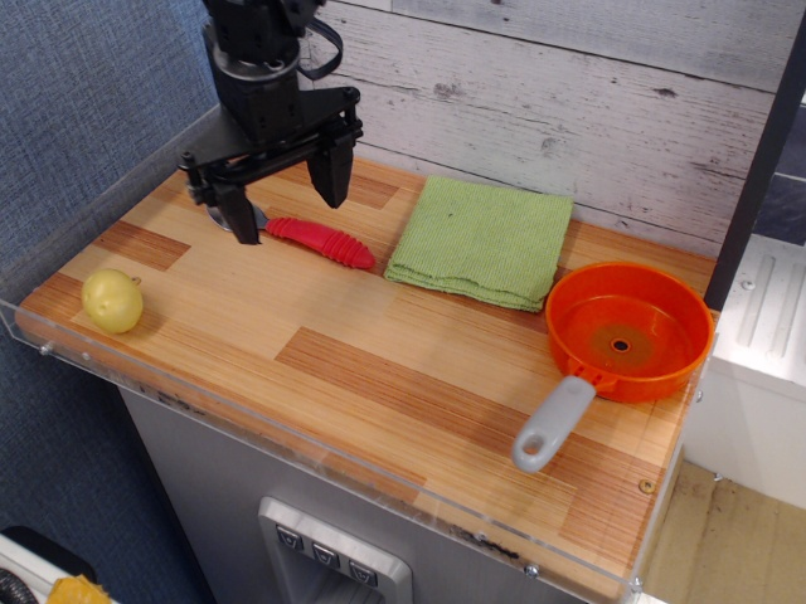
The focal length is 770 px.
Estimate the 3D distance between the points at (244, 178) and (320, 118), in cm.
5.0
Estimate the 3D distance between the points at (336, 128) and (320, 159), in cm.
2.7
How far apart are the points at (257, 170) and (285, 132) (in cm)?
2.9
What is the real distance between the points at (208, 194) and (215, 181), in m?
0.011
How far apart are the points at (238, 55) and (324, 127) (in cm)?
7.7
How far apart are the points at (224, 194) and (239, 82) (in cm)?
6.3
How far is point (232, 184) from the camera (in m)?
0.388
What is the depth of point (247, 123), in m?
0.373
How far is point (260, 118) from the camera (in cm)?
37.1
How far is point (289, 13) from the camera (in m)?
0.327
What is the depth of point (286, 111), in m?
0.377
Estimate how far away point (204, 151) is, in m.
0.380
